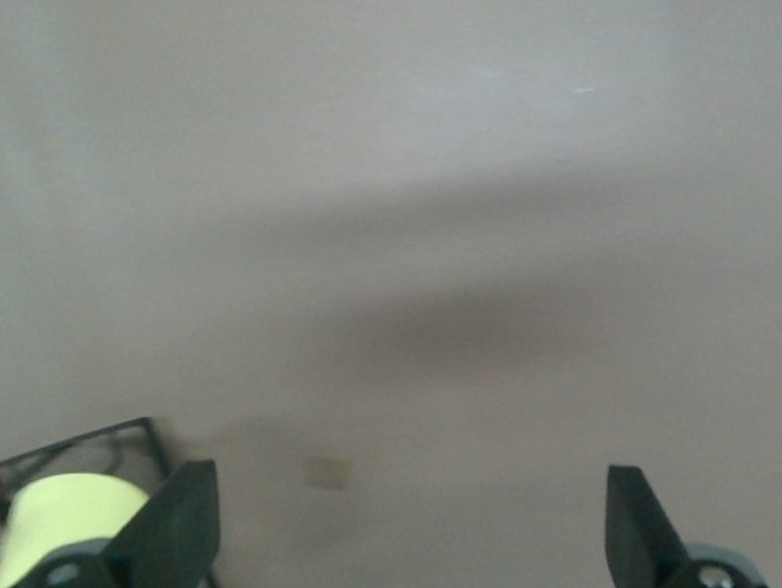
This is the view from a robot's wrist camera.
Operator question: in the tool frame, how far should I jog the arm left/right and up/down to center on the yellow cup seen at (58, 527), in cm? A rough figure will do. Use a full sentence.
It's 17 cm left and 9 cm down in the gripper's frame.

